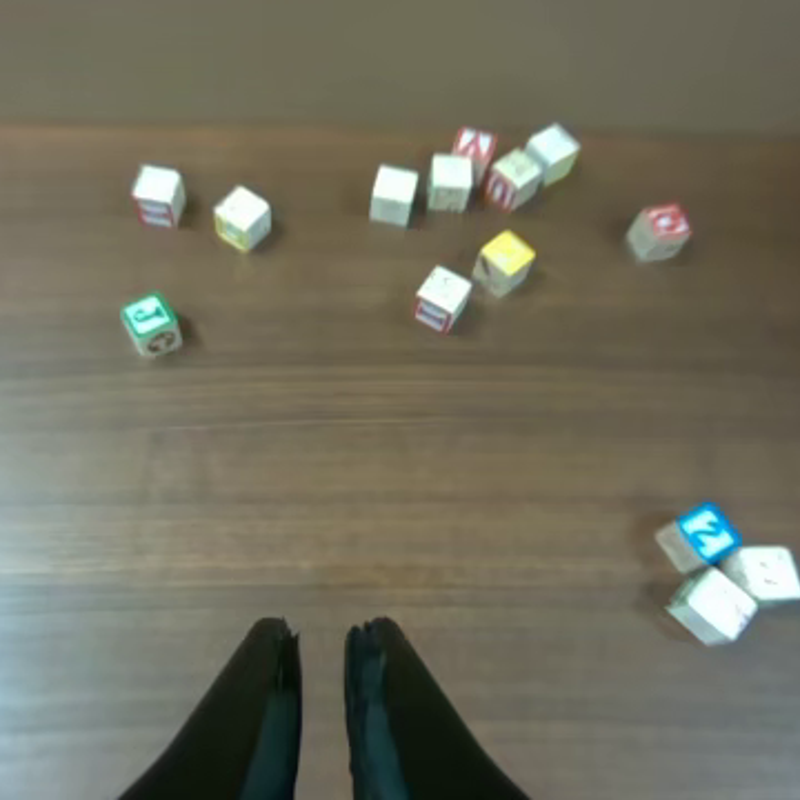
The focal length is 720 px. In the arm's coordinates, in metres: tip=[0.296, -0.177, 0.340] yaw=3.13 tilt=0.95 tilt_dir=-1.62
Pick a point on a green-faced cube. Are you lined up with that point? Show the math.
Green-faced cube: at (152, 325)
Going straight down, the gripper lands at: (296, 752)
Gap right in the image ≈ -0.105 m
Gap up in the image ≈ 0.255 m
Image right, in the arm's axes = (cos(yaw), sin(yaw)) = (cos(3.13), sin(3.13)) = (-1.000, 0.012)
Image up, in the arm's axes = (-sin(yaw), cos(yaw)) = (-0.012, -1.000)
Move = gap right × image right + gap up × image up = -0.105 × (-1.000, 0.012) + 0.255 × (-0.012, -1.000) = (0.102, -0.256) m
Goal = tip + move = (0.296, -0.177) + (0.102, -0.256) = (0.398, -0.433) m
Length of the move = √(0.102² + (-0.256)²) = 0.276 m
Lined up (within 0.02 m)? 0.276 ≥ 0.02, so no
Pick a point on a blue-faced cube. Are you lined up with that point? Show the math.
Blue-faced cube: at (696, 541)
Going straight down, the gripper lands at: (296, 752)
Gap right in the image ≈ 0.236 m
Gap up in the image ≈ 0.116 m
Image right, in the arm's axes = (cos(yaw), sin(yaw)) = (cos(3.13), sin(3.13)) = (-1.000, 0.012)
Image up, in the arm's axes = (-sin(yaw), cos(yaw)) = (-0.012, -1.000)
Move = gap right × image right + gap up × image up = 0.236 × (-1.000, 0.012) + 0.116 × (-0.012, -1.000) = (-0.237, -0.113) m
Goal = tip + move = (0.296, -0.177) + (-0.237, -0.113) = (0.059, -0.290) m
Length of the move = √((-0.237)² + (-0.113)²) = 0.263 m
Lined up (within 0.02 m)? 0.263 ≥ 0.02, so no
